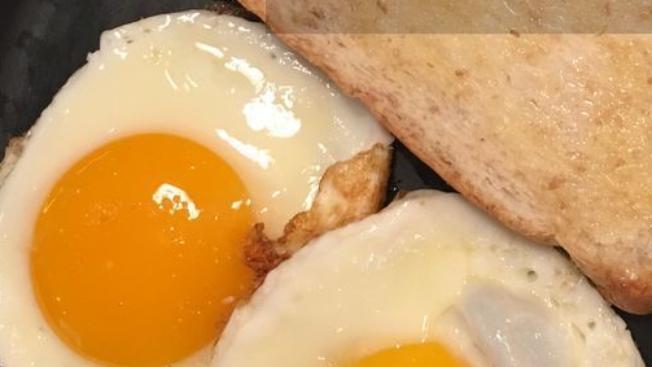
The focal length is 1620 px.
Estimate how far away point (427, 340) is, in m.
0.30
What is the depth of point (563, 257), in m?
0.30
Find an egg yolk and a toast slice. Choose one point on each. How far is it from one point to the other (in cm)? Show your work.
Egg yolk: at (143, 250), depth ≈ 29.8 cm
Toast slice: at (578, 94), depth ≈ 30.1 cm
Difference across the image ≈ 8.6 cm
Depth difference = 30.1 − 29.8 = 0.3 cm
Total distance = √(difference across the image² + depth difference²) = √(8.6² + 0.3²) = 8.6 cm
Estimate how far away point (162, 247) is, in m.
0.30
